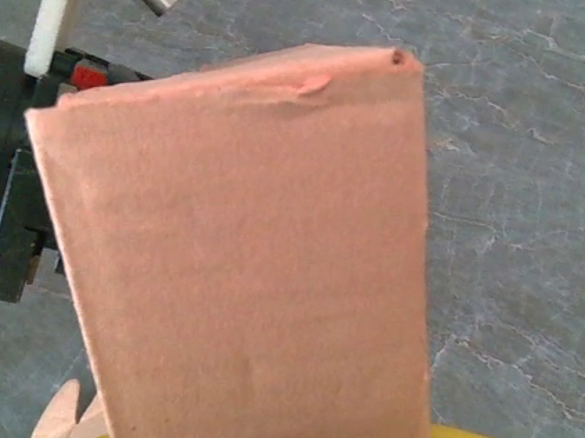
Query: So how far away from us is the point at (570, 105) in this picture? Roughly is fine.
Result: 12 inches
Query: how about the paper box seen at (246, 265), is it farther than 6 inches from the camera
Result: no
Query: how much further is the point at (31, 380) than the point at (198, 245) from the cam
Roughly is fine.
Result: 9 inches
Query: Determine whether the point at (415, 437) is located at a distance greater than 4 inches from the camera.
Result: no
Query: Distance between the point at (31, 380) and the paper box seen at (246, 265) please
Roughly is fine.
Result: 11 inches
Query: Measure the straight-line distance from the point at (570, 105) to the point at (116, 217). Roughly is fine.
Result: 12 inches
